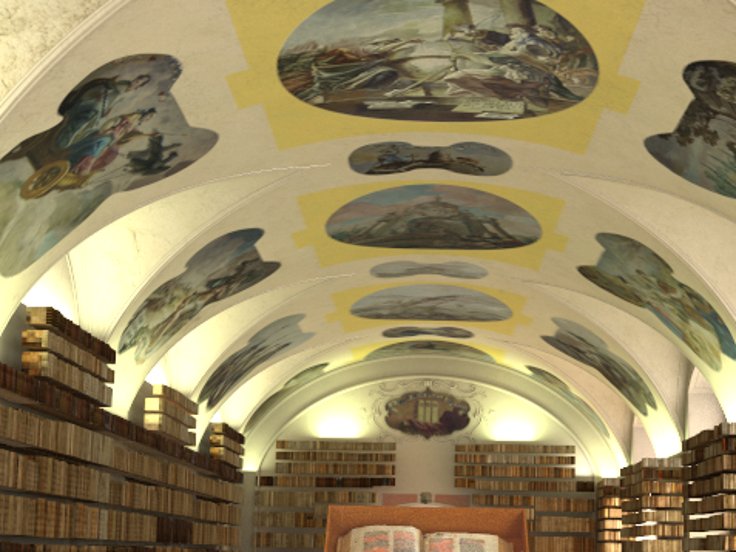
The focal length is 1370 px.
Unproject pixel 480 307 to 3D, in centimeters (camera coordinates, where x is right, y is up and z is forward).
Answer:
(262, -74, 3171)

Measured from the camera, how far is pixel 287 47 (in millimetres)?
15640

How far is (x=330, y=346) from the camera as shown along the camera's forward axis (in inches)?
1419

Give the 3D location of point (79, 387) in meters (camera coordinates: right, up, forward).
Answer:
(-4.10, -1.60, 19.56)

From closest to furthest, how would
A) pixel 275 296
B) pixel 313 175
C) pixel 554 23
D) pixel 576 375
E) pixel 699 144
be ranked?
pixel 554 23
pixel 699 144
pixel 313 175
pixel 275 296
pixel 576 375

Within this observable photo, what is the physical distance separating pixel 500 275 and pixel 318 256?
4.17 metres

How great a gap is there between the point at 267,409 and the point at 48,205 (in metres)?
23.1

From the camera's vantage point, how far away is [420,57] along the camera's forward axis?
1635 cm

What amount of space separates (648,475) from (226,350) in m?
9.45

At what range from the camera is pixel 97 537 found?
67.8 ft

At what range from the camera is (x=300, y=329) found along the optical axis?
31999 millimetres

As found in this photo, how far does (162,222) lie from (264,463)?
1903cm

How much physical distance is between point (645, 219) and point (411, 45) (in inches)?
250

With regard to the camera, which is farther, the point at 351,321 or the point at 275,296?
the point at 351,321

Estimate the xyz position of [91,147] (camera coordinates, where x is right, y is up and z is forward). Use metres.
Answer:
(-3.20, 1.48, 16.15)

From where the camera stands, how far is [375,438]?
3916cm

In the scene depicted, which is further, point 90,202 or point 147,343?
point 147,343

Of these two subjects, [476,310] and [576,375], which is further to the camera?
[576,375]

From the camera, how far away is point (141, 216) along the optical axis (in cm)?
2095

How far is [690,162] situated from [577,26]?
11.3 ft

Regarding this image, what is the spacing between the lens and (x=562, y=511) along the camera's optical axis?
37.7 metres

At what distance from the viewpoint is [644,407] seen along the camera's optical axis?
31.6m

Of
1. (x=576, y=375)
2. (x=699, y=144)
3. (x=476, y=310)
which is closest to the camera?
(x=699, y=144)
